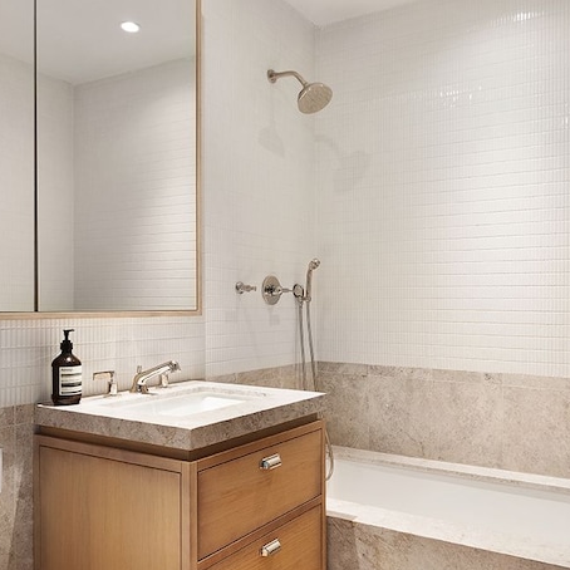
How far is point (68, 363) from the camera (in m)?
1.75
